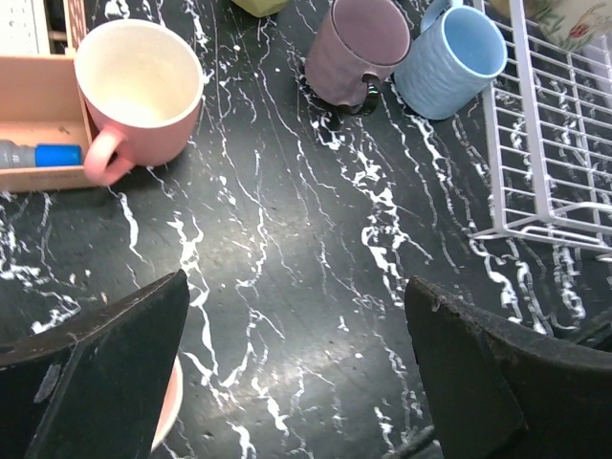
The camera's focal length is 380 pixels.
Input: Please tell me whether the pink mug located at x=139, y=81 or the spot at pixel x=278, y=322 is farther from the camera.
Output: spot at pixel x=278, y=322
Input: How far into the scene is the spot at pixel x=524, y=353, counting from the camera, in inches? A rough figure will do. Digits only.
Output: 3
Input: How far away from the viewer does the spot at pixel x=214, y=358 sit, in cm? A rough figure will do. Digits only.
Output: 33
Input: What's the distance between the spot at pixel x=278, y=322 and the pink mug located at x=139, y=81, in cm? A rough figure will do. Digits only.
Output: 24
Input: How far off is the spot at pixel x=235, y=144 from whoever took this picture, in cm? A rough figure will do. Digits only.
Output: 38
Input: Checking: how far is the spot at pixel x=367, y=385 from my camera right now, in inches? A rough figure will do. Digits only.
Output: 14
